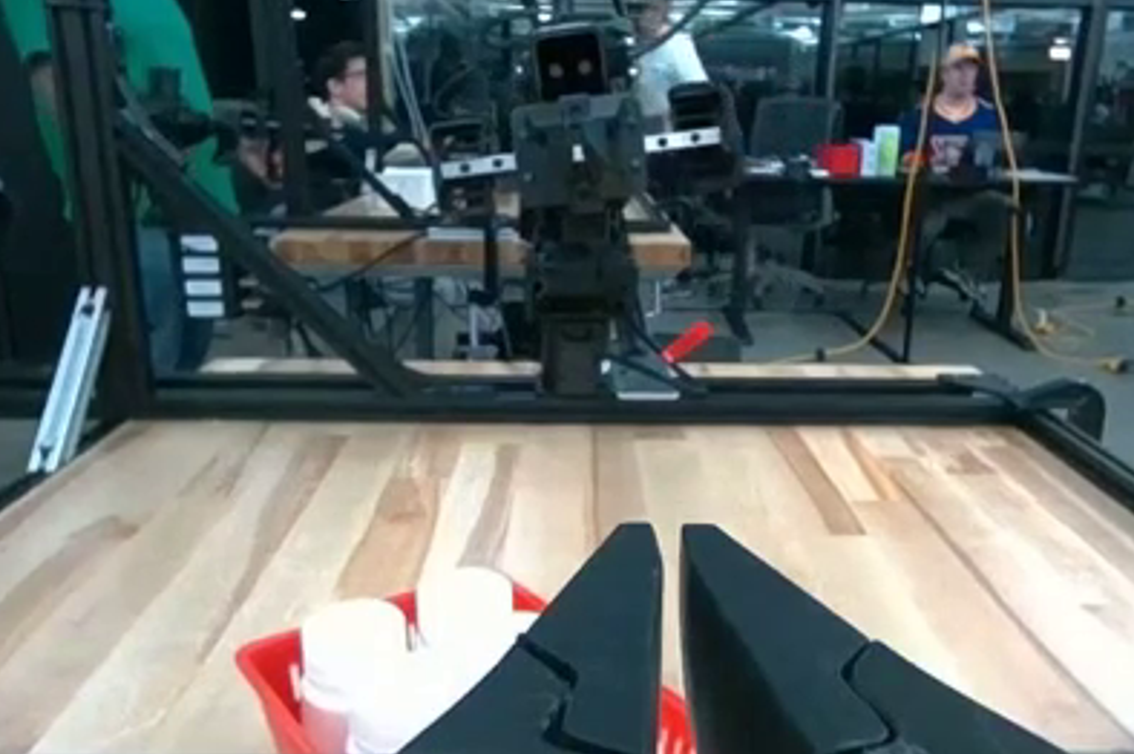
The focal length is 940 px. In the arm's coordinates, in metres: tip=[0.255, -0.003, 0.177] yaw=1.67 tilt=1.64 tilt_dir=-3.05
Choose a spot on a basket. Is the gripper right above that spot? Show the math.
Basket: pixel (269, 654)
Where the gripper would land: below the image
Gap right in the image ≈ -0.130 m
Gap up in the image ≈ 0.200 m
Image right, in the arm's axes = (cos(yaw), sin(yaw)) = (cos(1.67), sin(1.67)) = (-0.099, 0.995)
Image up, in the arm's axes = (-sin(yaw), cos(yaw)) = (-0.995, -0.099)
Move = gap right × image right + gap up × image up = -0.130 × (-0.099, 0.995) + 0.200 × (-0.995, -0.099) = (-0.186, -0.149) m
New position = tip + move = (0.255, -0.003) + (-0.186, -0.149) = (0.069, -0.152) m
Length of the move = √((-0.186)² + (-0.149)²) = 0.238 m
Lined up (within 0.02 m)? 0.238 ≥ 0.02, so no
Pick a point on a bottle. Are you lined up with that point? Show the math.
Bottle: pixel (358, 663)
Where the gripper would land: below the image
Gap right in the image ≈ -0.086 m
Gap up in the image ≈ 0.158 m
Image right, in the arm's axes = (cos(yaw), sin(yaw)) = (cos(1.67), sin(1.67)) = (-0.099, 0.995)
Image up, in the arm's axes = (-sin(yaw), cos(yaw)) = (-0.995, -0.099)
Move = gap right × image right + gap up × image up = -0.086 × (-0.099, 0.995) + 0.158 × (-0.995, -0.099) = (-0.149, -0.101) m
New position = tip + move = (0.255, -0.003) + (-0.149, -0.101) = (0.106, -0.104) m
Length of the move = √((-0.149)² + (-0.101)²) = 0.180 m
Lined up (within 0.02 m)? 0.180 ≥ 0.02, so no
